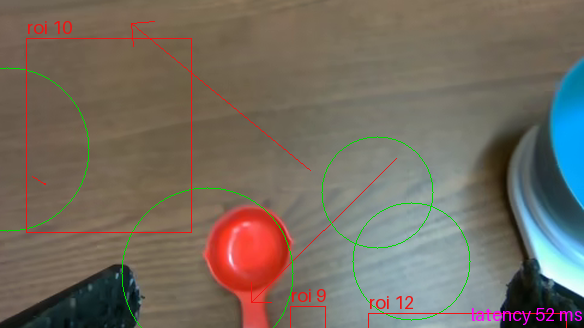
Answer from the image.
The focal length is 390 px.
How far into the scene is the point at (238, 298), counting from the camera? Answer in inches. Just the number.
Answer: 12.5
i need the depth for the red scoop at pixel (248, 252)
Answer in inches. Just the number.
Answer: 12.5
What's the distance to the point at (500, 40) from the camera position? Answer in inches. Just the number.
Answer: 15.0
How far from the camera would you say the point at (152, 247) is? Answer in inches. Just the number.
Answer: 13.5
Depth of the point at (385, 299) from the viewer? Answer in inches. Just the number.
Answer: 12.0
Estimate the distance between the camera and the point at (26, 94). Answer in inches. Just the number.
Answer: 16.5
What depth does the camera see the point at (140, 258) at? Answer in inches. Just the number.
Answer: 13.4
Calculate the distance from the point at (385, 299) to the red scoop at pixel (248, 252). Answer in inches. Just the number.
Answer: 4.5
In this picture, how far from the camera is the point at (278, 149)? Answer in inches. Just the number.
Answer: 14.3
